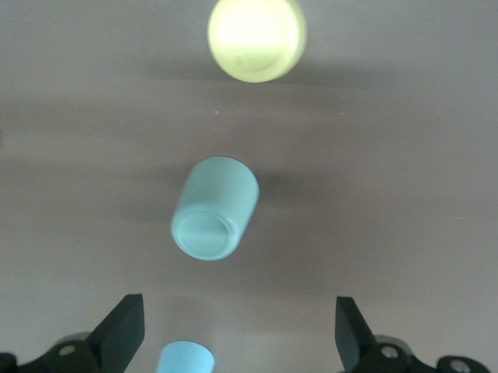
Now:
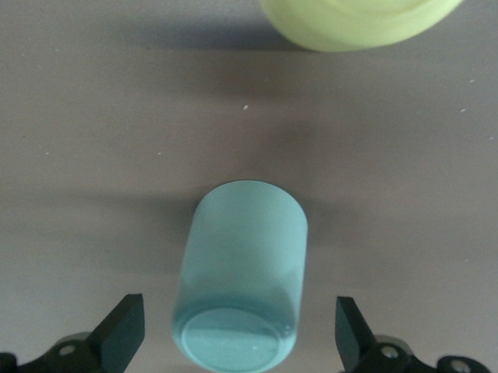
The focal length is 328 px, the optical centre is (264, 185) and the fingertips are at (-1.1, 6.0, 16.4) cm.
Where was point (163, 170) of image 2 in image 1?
[167, 150]
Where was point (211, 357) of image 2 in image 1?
[194, 246]
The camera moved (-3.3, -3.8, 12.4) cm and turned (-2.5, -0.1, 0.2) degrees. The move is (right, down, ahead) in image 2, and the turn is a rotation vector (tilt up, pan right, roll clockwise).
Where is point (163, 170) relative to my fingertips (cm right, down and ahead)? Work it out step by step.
Same point in image 1: (167, 150)
Lens distortion: small
Corrected for the turn = (167, 150) rotated by (2.5, 0.1, -0.2) degrees = (167, 136)
Shift in y = 136 - 170 = -34 px
Pixels from centre = 136 - 185 = -49 px
Depth = (focal length * move down - pixels from centre * move ahead) / shift = (328 * (-3.8) - (-49) * 12.4) / (-34) = (-1246.4 - (-607.6)) / (-34) = -638.8 / (-34) = 18.8 cm
Right of the camera = (x - centre x) * depth / focal length = (163 - 264) * 18.8 / 328 = -5.8 cm
Down from the camera = (y - centre y) * depth / focal length = (170 - 185) * 18.8 / 328 = -0.9 cm
Offset = (right, down, depth) - fingertips = (-5.8, -0.9, 18.8) - (-1.1, 6.0, 16.4) = (-4.7, -6.9, 2.4) cm
Would the fingertips close on that exact spot? no
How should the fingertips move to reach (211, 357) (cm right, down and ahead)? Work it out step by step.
Same point in image 1: (194, 246)
Lens distortion: small
Corrected for the turn = (194, 246) rotated by (2.5, 0.1, -0.2) degrees = (195, 232)
Shift in y = 232 - 357 = -125 px
Pixels from centre = 232 - 185 = 47 px
Depth = (focal length * move down - pixels from centre * move ahead) / shift = (328 * (-3.8) - 47 * 12.4) / (-125) = (-1246.4 - 582.8) / (-125) = -1829.2 / (-125) = 14.6 cm
Right of the camera = (x - centre x) * depth / focal length = (211 - 264) * 14.6 / 328 = -2.4 cm
Down from the camera = (y - centre y) * depth / focal length = (357 - 185) * 14.6 / 328 = 7.7 cm
Offset = (right, down, depth) - fingertips = (-2.4, 7.7, 14.6) - (-1.1, 6.0, 16.4) = (-1.3, 1.7, -1.8) cm
Would the fingertips close on that exact spot? maybe
